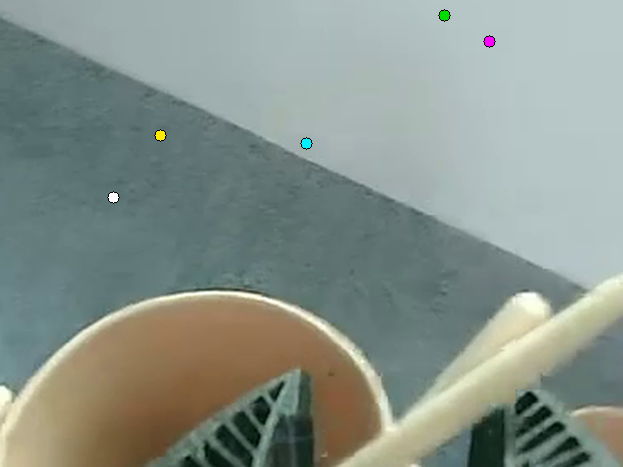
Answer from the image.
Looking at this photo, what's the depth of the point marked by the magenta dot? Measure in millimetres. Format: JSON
{"result_mm": 421}
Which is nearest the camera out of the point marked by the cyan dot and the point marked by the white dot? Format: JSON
{"result": "point marked by the white dot"}
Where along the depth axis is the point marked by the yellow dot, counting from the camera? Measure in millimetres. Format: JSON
{"result_mm": 510}
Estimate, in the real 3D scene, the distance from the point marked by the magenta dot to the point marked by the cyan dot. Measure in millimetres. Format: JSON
{"result_mm": 160}
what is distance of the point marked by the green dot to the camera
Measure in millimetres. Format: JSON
{"result_mm": 427}
